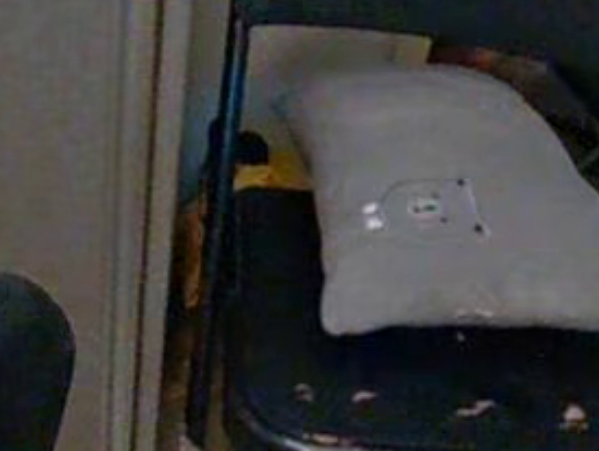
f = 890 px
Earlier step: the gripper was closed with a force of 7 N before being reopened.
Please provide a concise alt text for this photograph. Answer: A pale grey pillow rests on a worn, dark chair beside a light-coloured vertical surface.
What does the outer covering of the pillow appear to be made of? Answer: The outer covering appears to be made of fabric.
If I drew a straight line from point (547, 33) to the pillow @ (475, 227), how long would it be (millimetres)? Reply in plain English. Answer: The segment joining point (547, 33) and the pillow @ (475, 227) has a length of 207 mm.
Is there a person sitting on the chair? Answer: No, there is not.
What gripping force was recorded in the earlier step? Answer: 7 N
